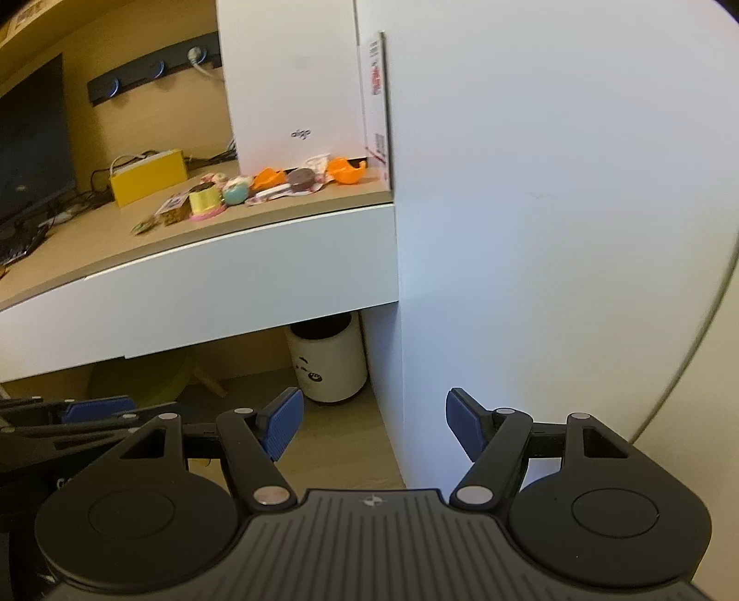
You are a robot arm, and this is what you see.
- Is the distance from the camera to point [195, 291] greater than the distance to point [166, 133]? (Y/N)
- N
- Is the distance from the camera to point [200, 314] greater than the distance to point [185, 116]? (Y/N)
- N
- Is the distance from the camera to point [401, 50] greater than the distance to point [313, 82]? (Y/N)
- N
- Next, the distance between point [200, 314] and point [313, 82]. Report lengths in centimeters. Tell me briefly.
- About 38.1 centimetres apart.
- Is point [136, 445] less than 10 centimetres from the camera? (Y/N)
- Y
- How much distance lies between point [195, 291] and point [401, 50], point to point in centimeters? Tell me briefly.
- Looks like 38.9 centimetres.
